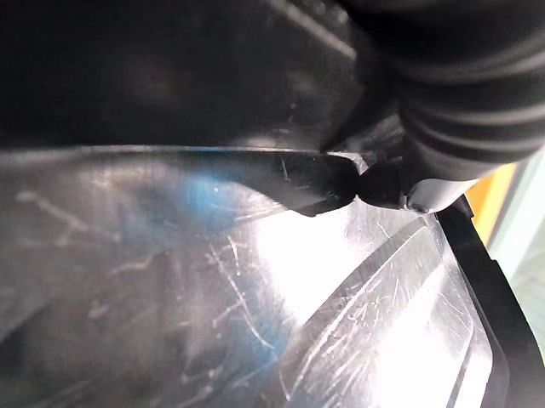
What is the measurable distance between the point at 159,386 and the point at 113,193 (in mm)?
54

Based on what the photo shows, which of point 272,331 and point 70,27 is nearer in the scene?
point 70,27

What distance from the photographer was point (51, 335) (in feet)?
0.223

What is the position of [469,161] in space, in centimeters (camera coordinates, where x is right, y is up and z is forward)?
(5.0, 1.4, 6.8)

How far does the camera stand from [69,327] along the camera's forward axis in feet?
0.244

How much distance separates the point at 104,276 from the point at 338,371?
92 millimetres

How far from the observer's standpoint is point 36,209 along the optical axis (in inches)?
2.48

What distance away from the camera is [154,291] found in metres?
0.084

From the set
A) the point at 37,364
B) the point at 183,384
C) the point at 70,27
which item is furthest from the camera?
the point at 183,384

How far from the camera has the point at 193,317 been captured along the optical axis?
9.0 cm

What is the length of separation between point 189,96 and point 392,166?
0.292ft

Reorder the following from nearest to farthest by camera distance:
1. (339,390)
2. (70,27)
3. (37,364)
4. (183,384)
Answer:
(70,27), (37,364), (183,384), (339,390)

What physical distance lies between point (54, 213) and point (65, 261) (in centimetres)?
1.9

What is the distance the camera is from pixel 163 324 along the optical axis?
90mm

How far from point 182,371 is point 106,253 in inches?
1.76

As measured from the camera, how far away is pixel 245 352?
0.299 ft

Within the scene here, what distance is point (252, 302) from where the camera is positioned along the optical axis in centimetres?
9.6

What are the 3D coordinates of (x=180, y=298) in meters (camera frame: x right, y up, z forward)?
(-0.034, -0.029, 0.087)

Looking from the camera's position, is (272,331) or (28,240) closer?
(28,240)

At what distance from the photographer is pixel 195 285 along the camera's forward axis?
0.087 m

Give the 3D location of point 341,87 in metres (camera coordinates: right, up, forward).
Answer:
(0.018, 0.038, 0.077)

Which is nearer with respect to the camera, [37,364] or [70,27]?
[70,27]

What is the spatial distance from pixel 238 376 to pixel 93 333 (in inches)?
1.85
